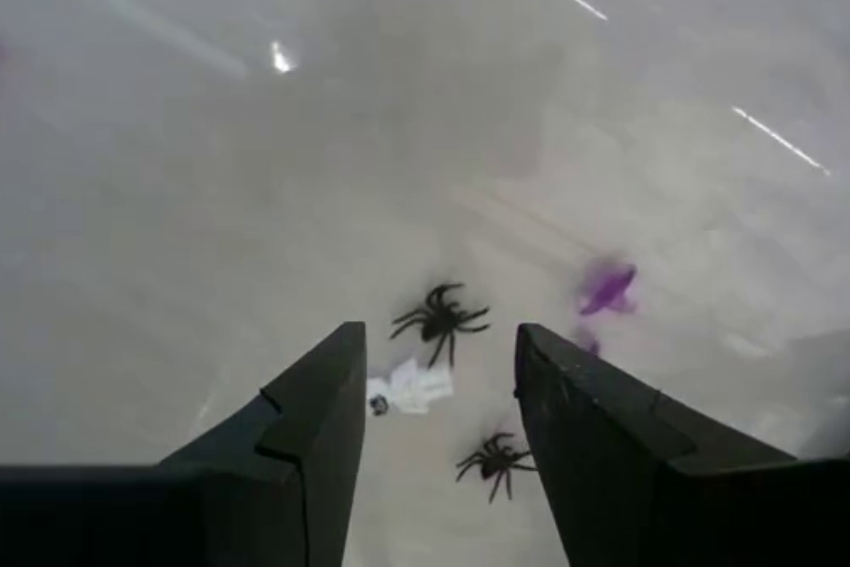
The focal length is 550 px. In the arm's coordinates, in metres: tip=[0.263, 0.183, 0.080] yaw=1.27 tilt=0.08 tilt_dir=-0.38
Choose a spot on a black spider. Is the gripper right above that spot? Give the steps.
Black spider: pixel (440, 318)
Spot straight below the gripper: (437, 213)
Offset right in the picture ~ 0.003 m
Offset up in the picture ~ -0.039 m
Picture right, in the arm's axes = (cos(yaw), sin(yaw)) = (cos(1.27), sin(1.27)) = (0.296, 0.955)
Picture up, in the arm's axes = (-sin(yaw), cos(yaw)) = (-0.955, 0.296)
Move = offset right * picture right + offset up * picture up = 0.003 * (0.296, 0.955) + (-0.039) * (-0.955, 0.296) = (0.038, -0.009) m
New position = tip + move = (0.263, 0.183) + (0.038, -0.009) = (0.301, 0.174) m
Distance to move = sqrt(0.038**2 + (-0.009)**2) = 0.039 m
Lined up (within 0.02 m)? 0.039 >= 0.02, so no
